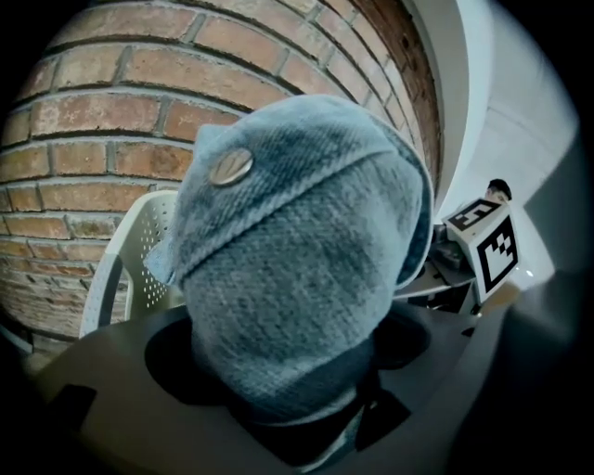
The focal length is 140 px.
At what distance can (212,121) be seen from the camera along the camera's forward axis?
13.1 cm

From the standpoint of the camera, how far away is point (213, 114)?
126 mm
